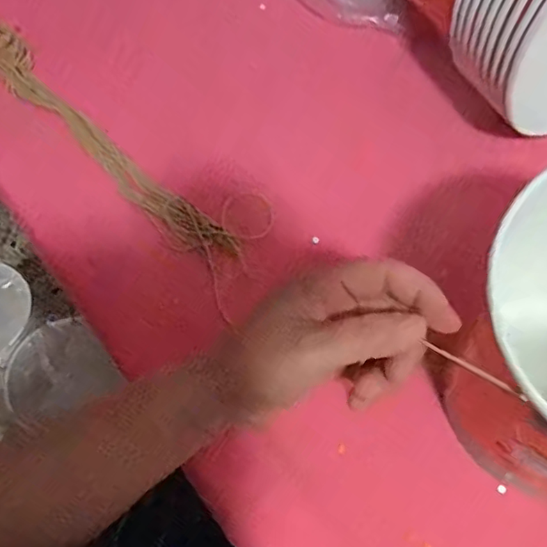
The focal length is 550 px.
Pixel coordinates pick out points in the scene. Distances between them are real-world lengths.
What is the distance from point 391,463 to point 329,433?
0.04 m

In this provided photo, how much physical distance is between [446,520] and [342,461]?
0.07 meters

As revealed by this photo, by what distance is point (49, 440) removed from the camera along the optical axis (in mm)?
303

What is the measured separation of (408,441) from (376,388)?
0.354ft

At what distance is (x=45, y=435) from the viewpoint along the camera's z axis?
30.4 cm

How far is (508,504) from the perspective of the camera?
314mm

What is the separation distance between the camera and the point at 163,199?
1.341 ft

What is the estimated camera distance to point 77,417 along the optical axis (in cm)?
31.1

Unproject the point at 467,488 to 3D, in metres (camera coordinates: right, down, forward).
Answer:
(0.120, 0.133, 0.321)

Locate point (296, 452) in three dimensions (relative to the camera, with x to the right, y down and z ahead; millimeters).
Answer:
(15, 113, 329)

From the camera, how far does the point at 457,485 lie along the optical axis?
322mm

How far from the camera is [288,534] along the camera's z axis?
1.005ft

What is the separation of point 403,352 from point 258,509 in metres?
0.14

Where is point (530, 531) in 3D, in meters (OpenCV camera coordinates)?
(0.153, 0.153, 0.305)

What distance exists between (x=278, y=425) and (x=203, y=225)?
15.2 cm

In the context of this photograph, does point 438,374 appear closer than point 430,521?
No

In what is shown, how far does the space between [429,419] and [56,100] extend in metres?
0.38

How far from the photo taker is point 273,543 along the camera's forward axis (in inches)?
11.92

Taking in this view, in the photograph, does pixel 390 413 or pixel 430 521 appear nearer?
pixel 430 521

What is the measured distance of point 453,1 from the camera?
40.2cm
